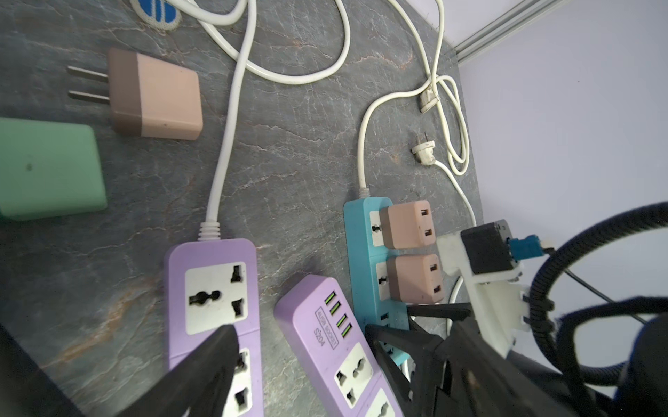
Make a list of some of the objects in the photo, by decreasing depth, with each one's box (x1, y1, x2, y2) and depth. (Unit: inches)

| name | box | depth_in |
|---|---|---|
| white power plug | [420, 85, 439, 114] | 15.3 |
| white power plug | [411, 140, 436, 165] | 13.7 |
| blue power strip | [343, 197, 409, 365] | 9.2 |
| white power plug | [334, 342, 373, 409] | 7.9 |
| purple power strip | [274, 275, 401, 417] | 7.1 |
| white power plug | [185, 262, 248, 335] | 5.7 |
| purple power strip | [164, 239, 264, 417] | 5.5 |

